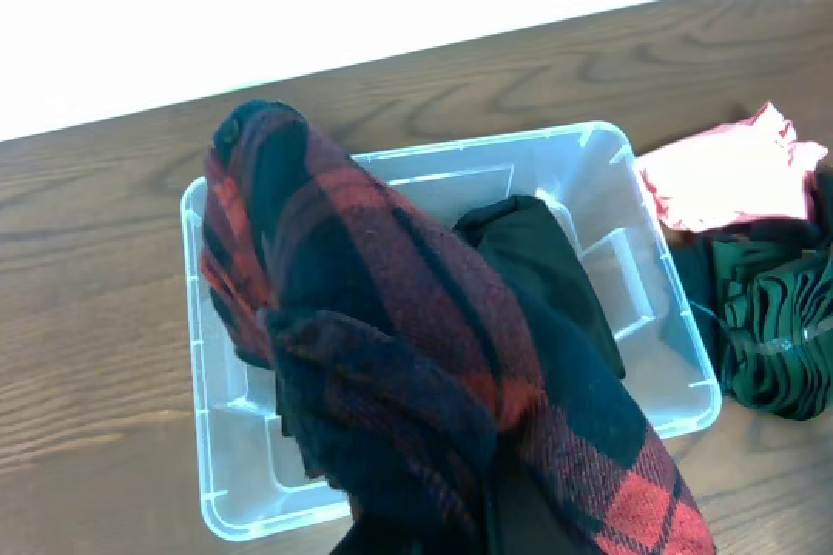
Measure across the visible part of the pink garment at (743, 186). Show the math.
Real span ≈ 12.1 cm
Edge pixels: (718, 126), (758, 220)
Span in pixels = sqrt((758 - 718)^2 + (220 - 126)^2) = 102 px
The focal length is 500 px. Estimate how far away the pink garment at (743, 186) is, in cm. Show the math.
Distance from the camera = focal length * real span / span in pixels = 500 * 12.1 / 102 = 59.3 cm
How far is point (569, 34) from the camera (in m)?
0.661
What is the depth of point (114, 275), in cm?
51.2
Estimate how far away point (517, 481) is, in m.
0.071
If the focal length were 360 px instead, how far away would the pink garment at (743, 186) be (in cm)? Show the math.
Distance from the camera = focal length * real span / span in pixels = 360 * 12.1 / 102 = 42.7 cm
